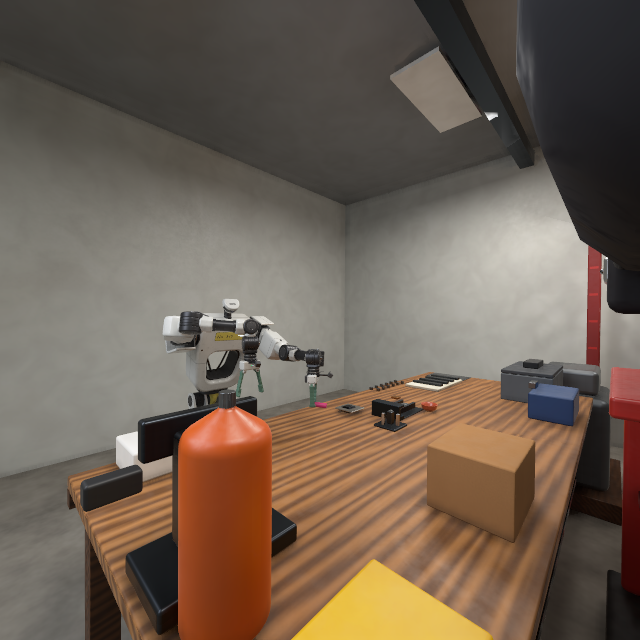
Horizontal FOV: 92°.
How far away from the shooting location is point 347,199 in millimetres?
5916

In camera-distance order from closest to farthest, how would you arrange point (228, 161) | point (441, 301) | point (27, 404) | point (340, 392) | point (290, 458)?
point (290, 458) → point (27, 404) → point (228, 161) → point (441, 301) → point (340, 392)

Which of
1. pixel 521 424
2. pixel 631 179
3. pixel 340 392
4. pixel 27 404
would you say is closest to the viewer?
pixel 631 179

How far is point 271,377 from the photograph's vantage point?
495.3 cm

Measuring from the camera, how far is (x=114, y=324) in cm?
338.6

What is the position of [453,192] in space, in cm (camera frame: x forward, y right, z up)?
(478.2, 206.0, 196.7)

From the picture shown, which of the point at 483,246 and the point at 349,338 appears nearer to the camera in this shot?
the point at 483,246

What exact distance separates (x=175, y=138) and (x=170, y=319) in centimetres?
334.9

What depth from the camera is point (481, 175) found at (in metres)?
4.507

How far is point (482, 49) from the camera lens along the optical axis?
2430 millimetres

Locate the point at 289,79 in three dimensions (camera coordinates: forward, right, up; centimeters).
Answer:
(292.6, -28.8, 227.1)

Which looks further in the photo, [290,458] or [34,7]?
[34,7]

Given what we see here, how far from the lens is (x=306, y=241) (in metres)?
5.472

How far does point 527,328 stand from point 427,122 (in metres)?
2.884

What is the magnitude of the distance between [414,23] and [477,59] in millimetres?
554

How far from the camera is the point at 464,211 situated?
467.1cm

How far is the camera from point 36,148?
2911mm

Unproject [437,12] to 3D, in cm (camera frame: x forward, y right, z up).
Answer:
(201.7, 76.5, 200.1)

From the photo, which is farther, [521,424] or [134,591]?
[521,424]

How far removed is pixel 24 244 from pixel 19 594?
2.725 m

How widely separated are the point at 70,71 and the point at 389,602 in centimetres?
434.7

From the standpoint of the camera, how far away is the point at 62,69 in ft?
9.281

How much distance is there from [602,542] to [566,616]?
814mm
